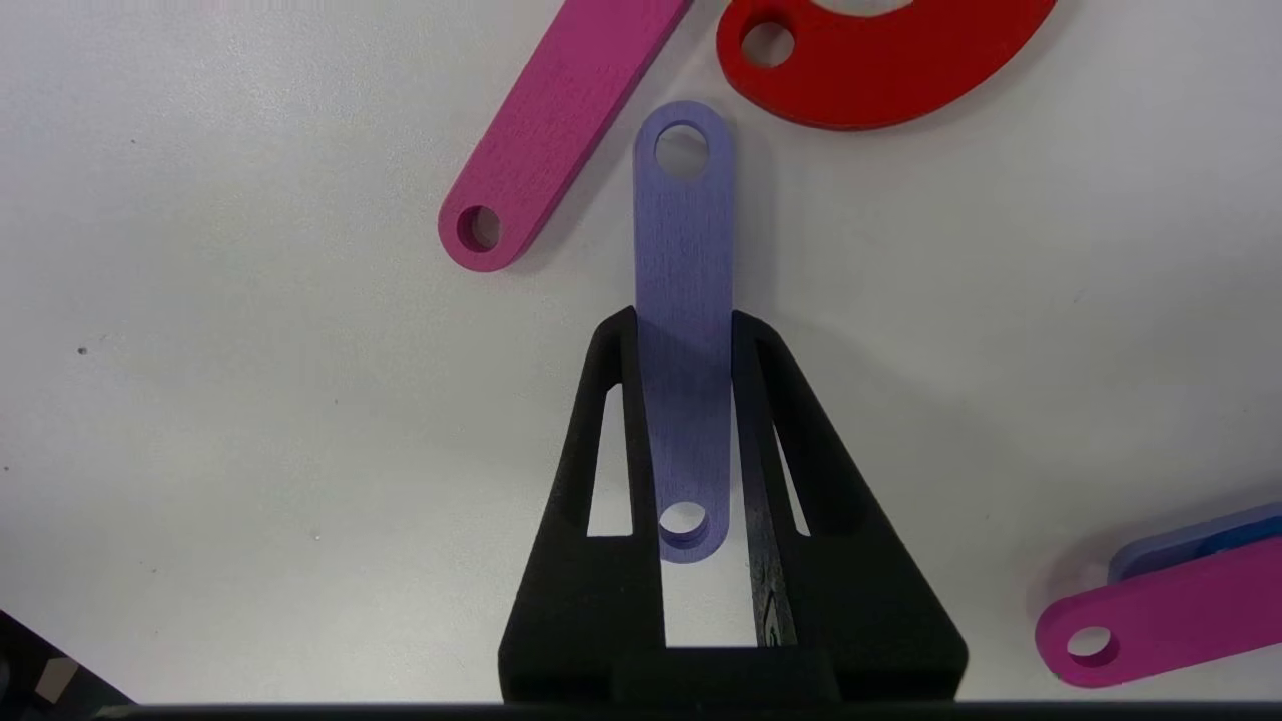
### Between the purple strip at (683, 230) and the red C-curve at (882, 69), how far is it? In centimeters, please. Just the number.
4.4

### gripper aperture needed for the purple strip at (683, 230)? In centimeters, please. Just the number.
1.7

### Check the length of the purple strip at (683, 230). In centimeters, please. Just the number.
8.8

### Tell me the distance from the viewpoint to the purple strip at (683, 230). In centimeters, please. Just the number.
11.3

### Estimate depth: the pink strip at (557, 121). In centimeters, please. Just the number.
11.9

